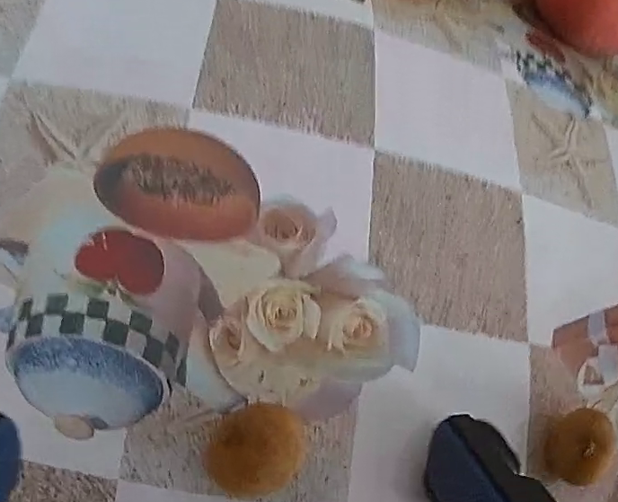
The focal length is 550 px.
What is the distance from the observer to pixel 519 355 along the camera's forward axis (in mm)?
186

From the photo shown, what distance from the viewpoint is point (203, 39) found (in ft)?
0.64

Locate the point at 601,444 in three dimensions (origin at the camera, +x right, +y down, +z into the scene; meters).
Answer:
(0.099, 0.062, 0.157)

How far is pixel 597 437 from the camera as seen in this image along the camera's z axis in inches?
6.21

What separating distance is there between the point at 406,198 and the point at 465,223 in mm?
25

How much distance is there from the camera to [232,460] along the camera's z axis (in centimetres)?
13.0

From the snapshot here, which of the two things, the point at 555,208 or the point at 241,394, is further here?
the point at 555,208

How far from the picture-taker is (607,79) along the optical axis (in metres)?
0.27

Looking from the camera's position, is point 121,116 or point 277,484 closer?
point 277,484

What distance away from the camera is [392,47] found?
0.726ft

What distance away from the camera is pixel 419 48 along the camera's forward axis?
0.742 ft

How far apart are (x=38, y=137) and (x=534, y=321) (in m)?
0.19

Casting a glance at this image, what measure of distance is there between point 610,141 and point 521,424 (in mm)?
158

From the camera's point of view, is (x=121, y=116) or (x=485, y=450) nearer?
(x=485, y=450)

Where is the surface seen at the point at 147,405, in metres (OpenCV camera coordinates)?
(-0.044, 0.043, 0.143)

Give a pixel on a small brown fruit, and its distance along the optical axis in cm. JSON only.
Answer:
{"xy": [254, 446], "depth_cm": 13.0}

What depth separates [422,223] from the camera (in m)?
0.19

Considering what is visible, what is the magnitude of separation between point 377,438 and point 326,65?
0.449ft
